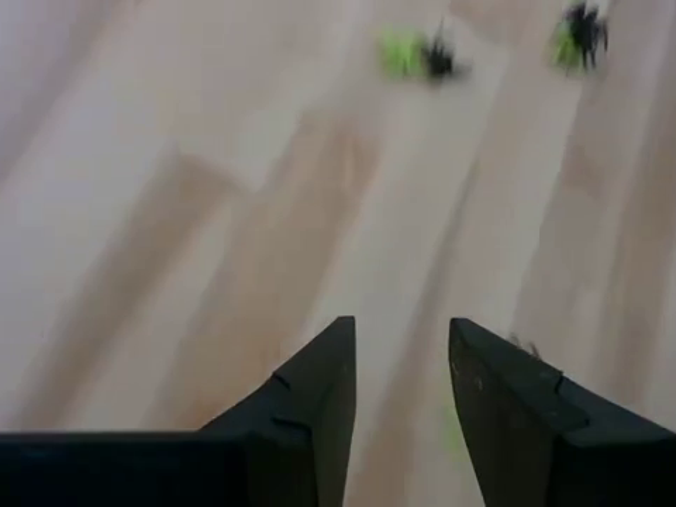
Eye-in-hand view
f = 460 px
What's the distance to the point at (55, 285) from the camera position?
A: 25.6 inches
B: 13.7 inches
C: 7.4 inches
C
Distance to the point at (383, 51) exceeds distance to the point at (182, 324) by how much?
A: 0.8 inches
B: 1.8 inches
B
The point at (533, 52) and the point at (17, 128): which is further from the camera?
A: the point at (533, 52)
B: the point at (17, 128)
A
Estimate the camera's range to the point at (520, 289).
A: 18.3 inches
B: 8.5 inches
B
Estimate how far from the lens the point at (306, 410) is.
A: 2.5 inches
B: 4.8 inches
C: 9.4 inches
A
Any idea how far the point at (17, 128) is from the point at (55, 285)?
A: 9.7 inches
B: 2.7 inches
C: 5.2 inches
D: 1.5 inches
B
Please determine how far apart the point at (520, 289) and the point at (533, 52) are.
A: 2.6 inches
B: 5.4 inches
B
